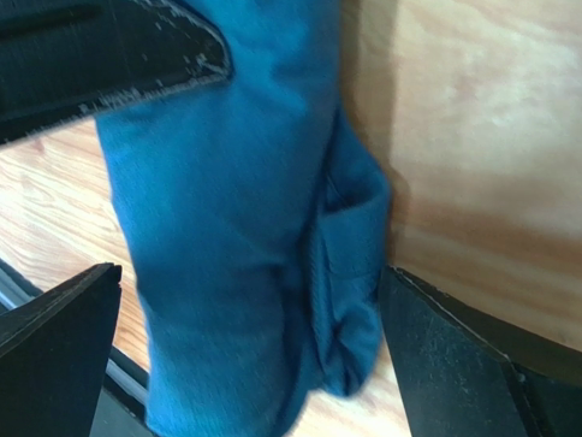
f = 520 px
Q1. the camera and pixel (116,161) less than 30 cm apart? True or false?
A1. true

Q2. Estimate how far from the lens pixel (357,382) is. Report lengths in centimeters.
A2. Its depth is about 16.5 cm.

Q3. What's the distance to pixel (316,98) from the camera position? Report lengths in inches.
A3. Its depth is about 5.3 in.

